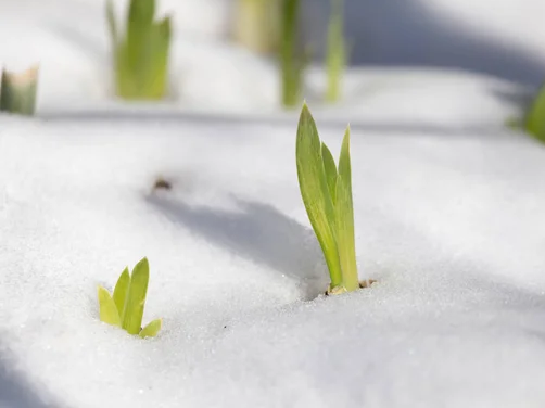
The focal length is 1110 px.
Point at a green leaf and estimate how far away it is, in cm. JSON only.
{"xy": [316, 191], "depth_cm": 48.3}
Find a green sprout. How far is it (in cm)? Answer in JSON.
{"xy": [327, 200], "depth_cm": 48.2}
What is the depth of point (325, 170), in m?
0.484
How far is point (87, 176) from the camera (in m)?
0.569
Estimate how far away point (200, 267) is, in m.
0.520
